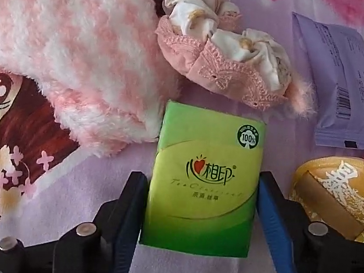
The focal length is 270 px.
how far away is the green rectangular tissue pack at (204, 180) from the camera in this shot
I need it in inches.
~4.3 inches
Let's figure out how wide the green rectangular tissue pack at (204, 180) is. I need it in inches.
~1.8 inches
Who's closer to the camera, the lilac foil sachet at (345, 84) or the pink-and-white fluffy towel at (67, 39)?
the pink-and-white fluffy towel
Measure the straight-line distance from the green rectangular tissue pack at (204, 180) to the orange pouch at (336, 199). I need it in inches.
~2.6 inches
